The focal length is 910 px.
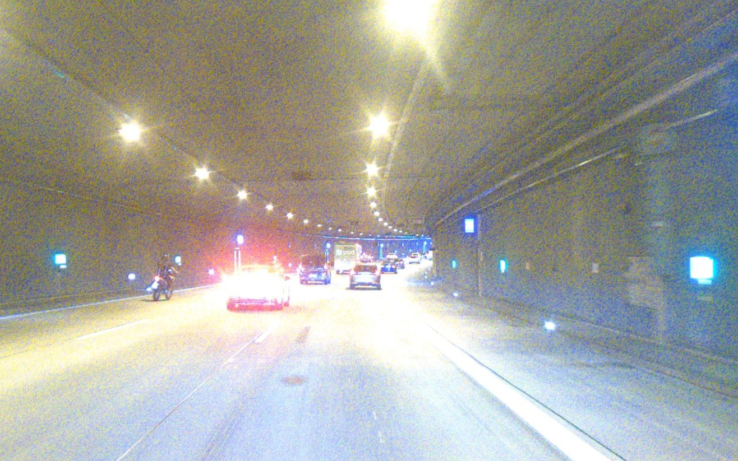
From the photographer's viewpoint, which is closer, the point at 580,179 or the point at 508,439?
the point at 508,439

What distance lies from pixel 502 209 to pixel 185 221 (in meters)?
27.1

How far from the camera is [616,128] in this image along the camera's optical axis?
1783cm

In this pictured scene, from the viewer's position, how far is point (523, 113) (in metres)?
23.7

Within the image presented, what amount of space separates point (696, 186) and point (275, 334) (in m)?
8.84

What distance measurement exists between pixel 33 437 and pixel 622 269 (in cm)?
1368

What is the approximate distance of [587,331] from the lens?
19.3 m

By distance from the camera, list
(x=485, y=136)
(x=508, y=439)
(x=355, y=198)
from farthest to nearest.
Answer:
1. (x=355, y=198)
2. (x=485, y=136)
3. (x=508, y=439)

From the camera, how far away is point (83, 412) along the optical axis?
8.95 m

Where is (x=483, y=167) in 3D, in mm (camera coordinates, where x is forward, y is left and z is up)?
(35747, -4477, 2358)

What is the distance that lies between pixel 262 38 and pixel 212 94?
5.11 meters

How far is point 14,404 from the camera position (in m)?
9.34

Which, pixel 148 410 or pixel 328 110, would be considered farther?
pixel 328 110

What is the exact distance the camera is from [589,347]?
56.5 ft

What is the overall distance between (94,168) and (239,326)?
48.7 feet

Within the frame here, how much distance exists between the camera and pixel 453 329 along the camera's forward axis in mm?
21619

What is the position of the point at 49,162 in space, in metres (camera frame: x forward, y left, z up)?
(30.09, 10.67, 2.16)

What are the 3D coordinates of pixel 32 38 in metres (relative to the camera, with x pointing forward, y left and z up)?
(14.67, 5.46, 2.98)

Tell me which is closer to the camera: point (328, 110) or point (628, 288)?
point (628, 288)

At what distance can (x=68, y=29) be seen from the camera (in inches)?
559

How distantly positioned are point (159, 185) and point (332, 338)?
75.2 ft

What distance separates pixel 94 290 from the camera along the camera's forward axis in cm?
3651

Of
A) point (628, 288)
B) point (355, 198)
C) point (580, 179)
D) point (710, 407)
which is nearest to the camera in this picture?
point (710, 407)
